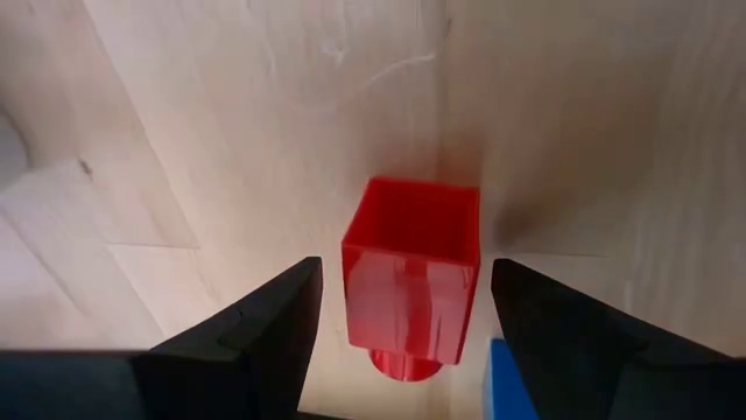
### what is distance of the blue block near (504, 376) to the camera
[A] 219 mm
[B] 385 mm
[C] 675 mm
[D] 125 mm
D

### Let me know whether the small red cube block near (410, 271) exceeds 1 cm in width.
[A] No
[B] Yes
B

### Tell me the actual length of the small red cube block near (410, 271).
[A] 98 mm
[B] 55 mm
B

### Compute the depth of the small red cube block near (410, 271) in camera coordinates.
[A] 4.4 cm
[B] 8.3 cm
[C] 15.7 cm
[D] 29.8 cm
B

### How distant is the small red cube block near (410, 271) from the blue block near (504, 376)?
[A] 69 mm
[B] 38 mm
A

